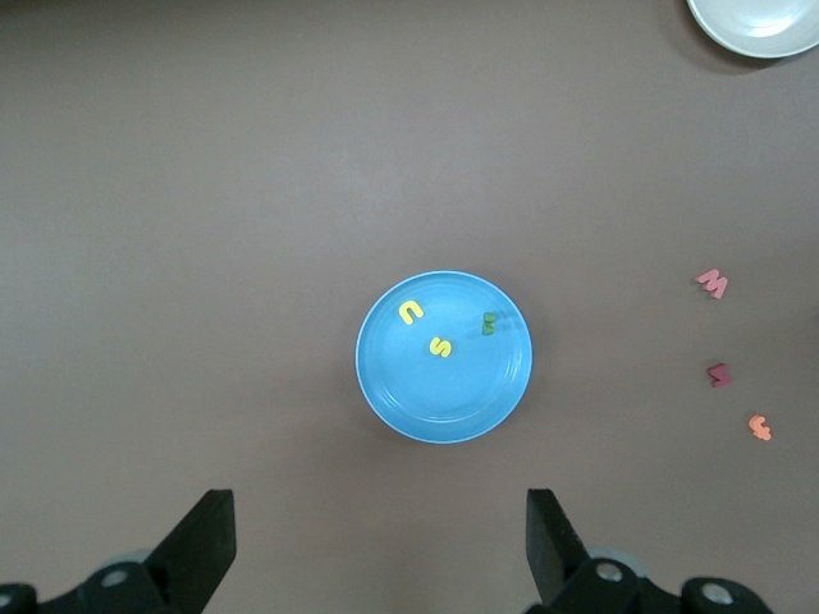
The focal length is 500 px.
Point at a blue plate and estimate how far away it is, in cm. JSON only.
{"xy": [444, 374], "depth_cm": 57.4}
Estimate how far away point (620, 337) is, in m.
0.58
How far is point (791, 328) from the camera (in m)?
0.58
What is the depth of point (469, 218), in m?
0.56
